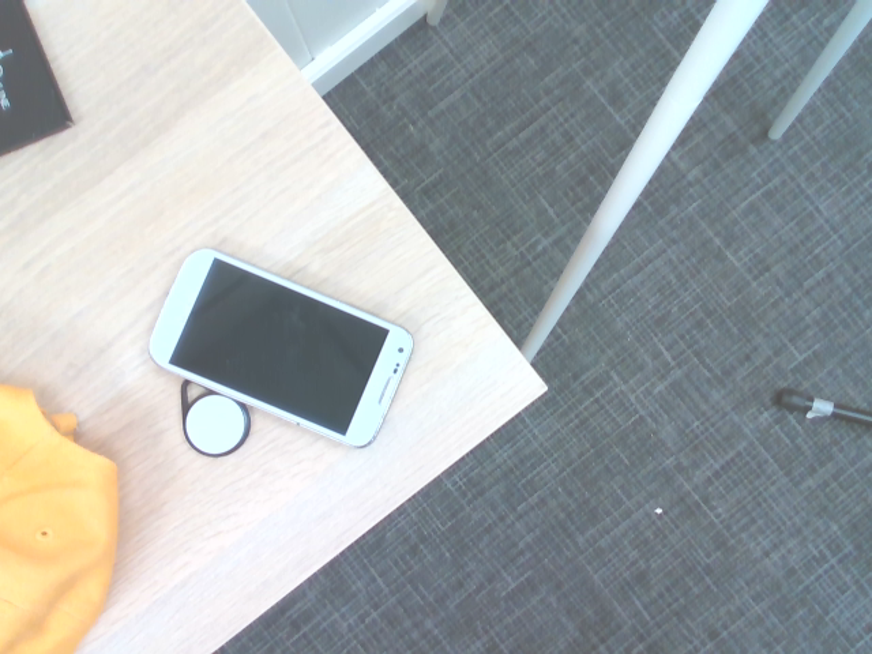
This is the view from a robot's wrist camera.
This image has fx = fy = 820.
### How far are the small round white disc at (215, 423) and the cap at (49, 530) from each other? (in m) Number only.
0.090

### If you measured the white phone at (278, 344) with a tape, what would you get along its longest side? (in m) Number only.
0.130

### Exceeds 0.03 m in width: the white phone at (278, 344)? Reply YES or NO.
YES.

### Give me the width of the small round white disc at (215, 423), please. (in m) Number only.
0.037

